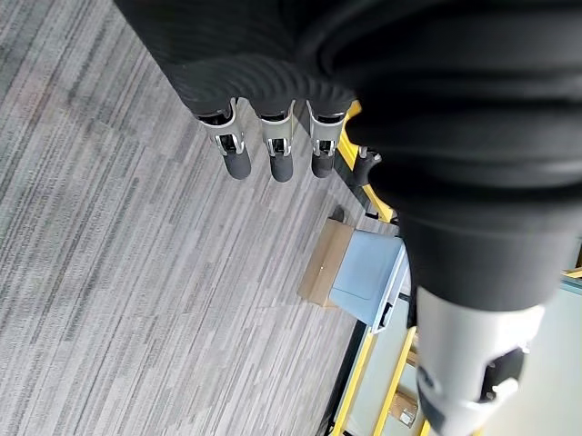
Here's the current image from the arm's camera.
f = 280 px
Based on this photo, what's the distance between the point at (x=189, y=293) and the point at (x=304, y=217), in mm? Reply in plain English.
A string stretched from the point at (x=189, y=293) to the point at (x=304, y=217) would measure 456mm.
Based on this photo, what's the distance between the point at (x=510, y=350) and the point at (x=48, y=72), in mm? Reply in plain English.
A string stretched from the point at (x=510, y=350) to the point at (x=48, y=72) would measure 573mm.
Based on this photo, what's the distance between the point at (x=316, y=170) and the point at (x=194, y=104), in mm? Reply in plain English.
A string stretched from the point at (x=316, y=170) to the point at (x=194, y=104) would measure 111mm.
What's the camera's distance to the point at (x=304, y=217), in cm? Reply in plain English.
In camera coordinates, the point at (x=304, y=217) has a depth of 99.7cm.
